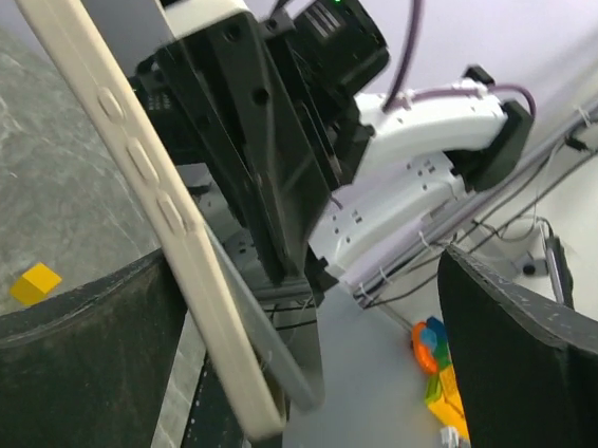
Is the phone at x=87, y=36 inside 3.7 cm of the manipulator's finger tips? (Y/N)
N
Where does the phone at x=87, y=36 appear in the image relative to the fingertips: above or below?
above
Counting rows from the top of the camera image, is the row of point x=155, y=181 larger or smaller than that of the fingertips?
smaller
